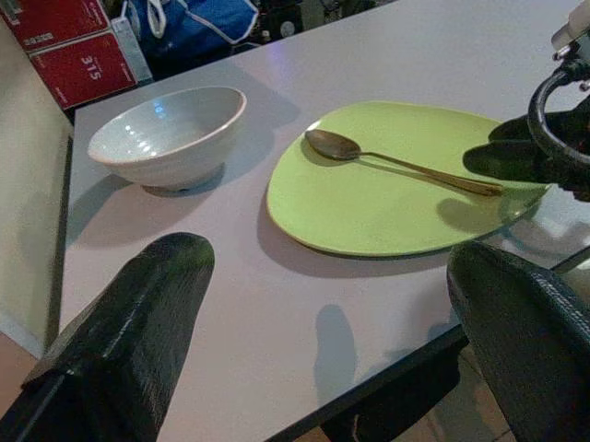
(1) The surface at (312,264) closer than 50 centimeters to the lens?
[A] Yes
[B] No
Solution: [A]
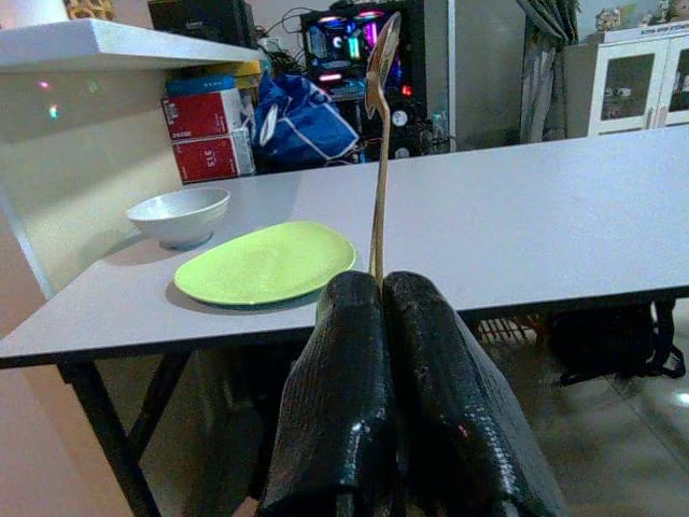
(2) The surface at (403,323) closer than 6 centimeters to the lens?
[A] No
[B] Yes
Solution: [A]
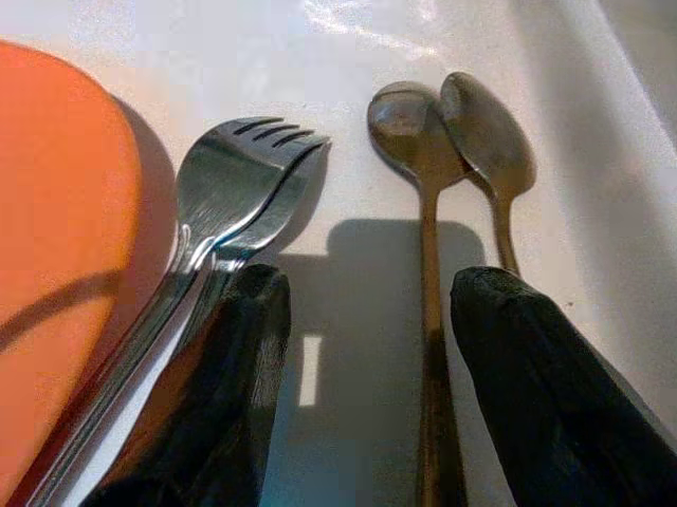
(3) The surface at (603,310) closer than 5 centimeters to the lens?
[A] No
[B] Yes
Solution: [A]
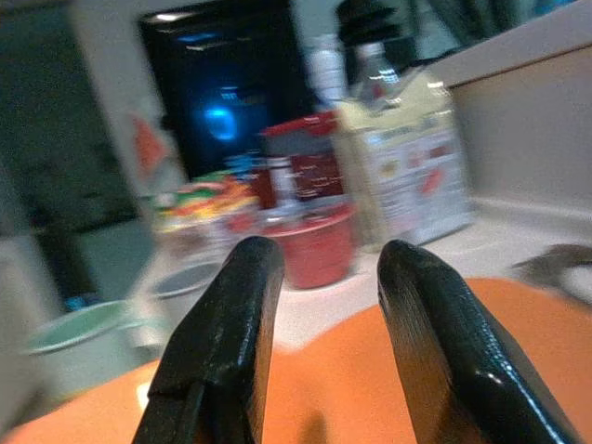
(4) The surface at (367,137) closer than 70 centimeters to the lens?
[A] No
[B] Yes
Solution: [B]
